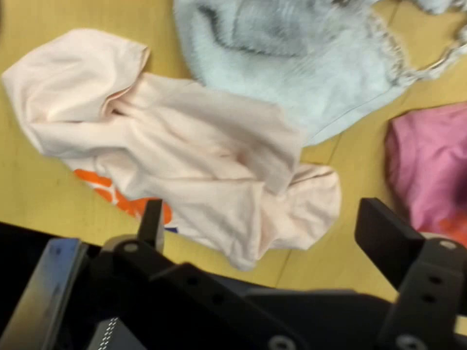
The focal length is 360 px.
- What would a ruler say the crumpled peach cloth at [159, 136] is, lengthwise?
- 36.1 cm
